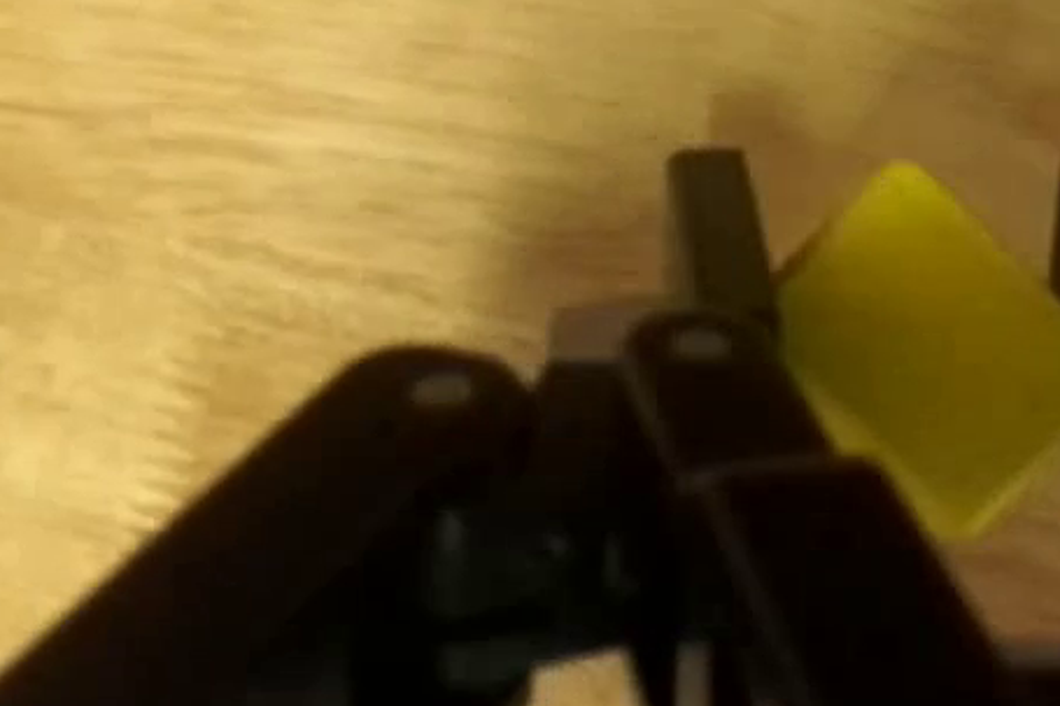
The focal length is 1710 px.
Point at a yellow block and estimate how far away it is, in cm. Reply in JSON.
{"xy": [951, 355], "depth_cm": 15.1}
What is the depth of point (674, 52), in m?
0.203
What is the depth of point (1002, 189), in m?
0.203
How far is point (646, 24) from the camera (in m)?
0.202
